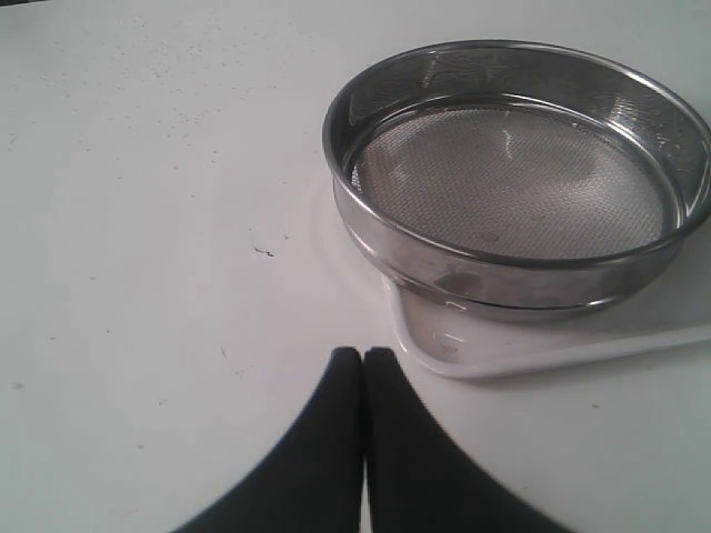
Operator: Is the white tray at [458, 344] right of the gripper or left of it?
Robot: right
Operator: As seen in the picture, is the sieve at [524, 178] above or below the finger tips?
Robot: Above.
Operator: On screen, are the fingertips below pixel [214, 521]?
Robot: Nope.
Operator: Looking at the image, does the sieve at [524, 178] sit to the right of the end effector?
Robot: Yep.
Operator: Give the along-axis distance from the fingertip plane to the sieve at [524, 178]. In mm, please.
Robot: 237
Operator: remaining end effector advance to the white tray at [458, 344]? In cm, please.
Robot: 13.4
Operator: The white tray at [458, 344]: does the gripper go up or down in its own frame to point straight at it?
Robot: down
